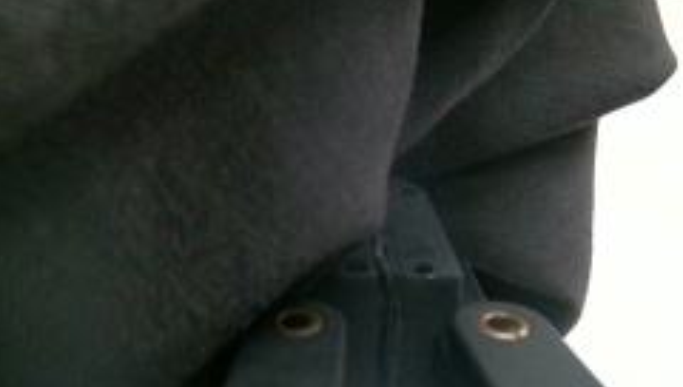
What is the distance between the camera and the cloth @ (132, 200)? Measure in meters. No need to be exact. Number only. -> 0.06
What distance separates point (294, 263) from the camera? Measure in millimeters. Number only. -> 75
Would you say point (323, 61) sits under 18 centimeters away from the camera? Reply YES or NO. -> YES
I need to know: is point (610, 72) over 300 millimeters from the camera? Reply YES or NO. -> NO
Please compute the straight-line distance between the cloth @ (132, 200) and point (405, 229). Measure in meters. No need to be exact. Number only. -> 0.05
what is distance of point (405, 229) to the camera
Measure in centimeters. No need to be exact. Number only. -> 9
